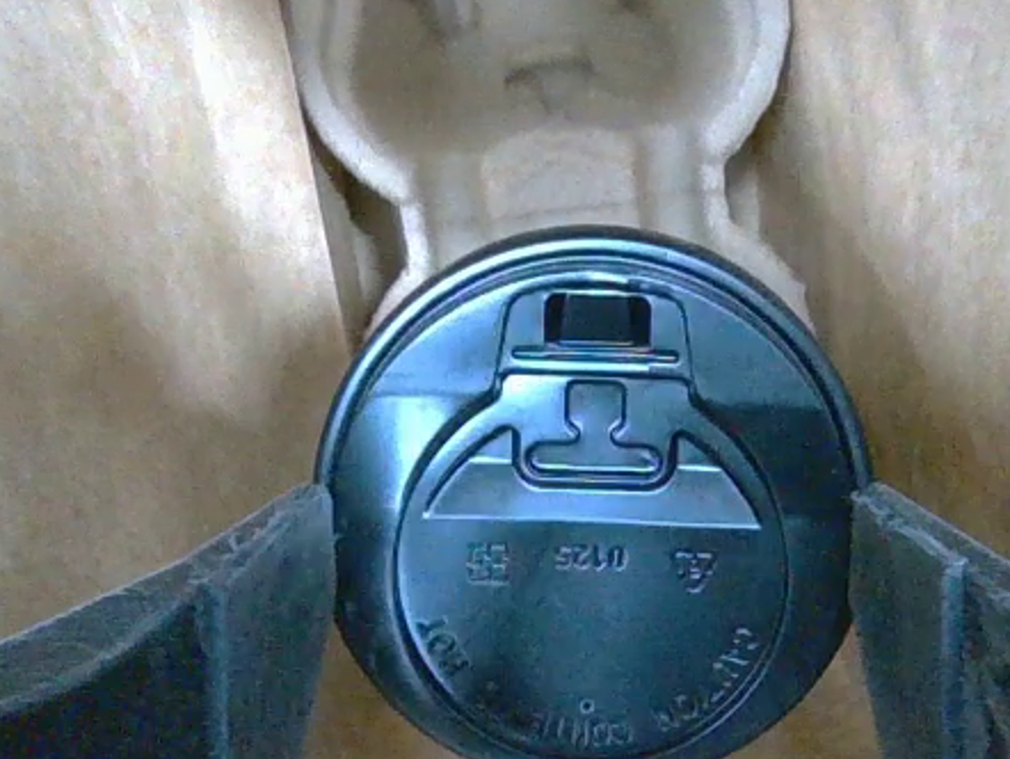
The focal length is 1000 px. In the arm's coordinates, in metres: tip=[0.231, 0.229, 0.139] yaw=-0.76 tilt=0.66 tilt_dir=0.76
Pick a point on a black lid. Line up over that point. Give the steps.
Black lid: at (595, 456)
Going straight down, the gripper lands at: (592, 503)
Gap right in the image: about 0.000 m
Gap up in the image: about 0.008 m
Image right, in the arm's axes = (cos(yaw), sin(yaw)) = (cos(-0.76), sin(-0.76)) = (0.725, -0.689)
Image up, in the arm's axes = (-sin(yaw), cos(yaw)) = (0.689, 0.725)
Move = gap right * image right + gap up * image up = 0.000 * (0.725, -0.689) + 0.008 * (0.689, 0.725) = (0.006, 0.006) m
Goal = tip + move = (0.231, 0.229) + (0.006, 0.006) = (0.237, 0.235) m
Length of the move = sqrt(0.006^2 + 0.006^2) = 0.008 m
Lined up to begin with (within 0.02 m)? 0.008 < 0.02, so yes
